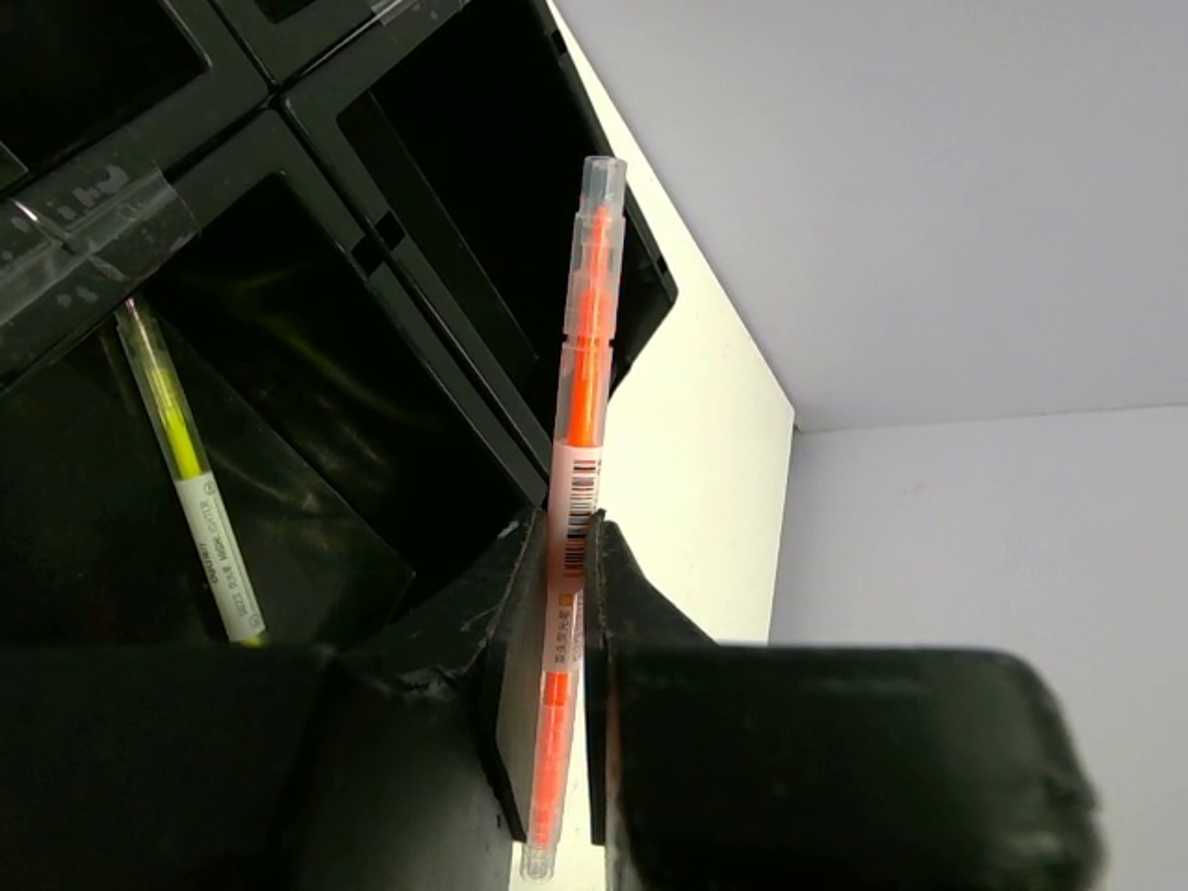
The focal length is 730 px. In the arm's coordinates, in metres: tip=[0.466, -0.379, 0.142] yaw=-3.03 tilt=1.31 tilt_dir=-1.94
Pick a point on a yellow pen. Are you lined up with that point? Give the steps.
Yellow pen: pixel (162, 394)
Where the gripper would land if it went straight down: (237, 538)
Gap right in the picture ≈ -0.023 m
Gap up in the picture ≈ 0.037 m
Picture right, in the arm's axes = (cos(yaw), sin(yaw)) = (cos(-3.03), sin(-3.03)) = (-0.994, -0.111)
Picture up, in the arm's axes = (-sin(yaw), cos(yaw)) = (0.111, -0.994)
Move = gap right × picture right + gap up × picture up = -0.023 × (-0.994, -0.111) + 0.037 × (0.111, -0.994) = (0.027, -0.034) m
Goal = tip + move = (0.466, -0.379) + (0.027, -0.034) = (0.493, -0.413) m
Distance to move = √(0.027² + (-0.034)²) = 0.043 m
Lined up (within 0.02 m)? 0.043 ≥ 0.02, so no
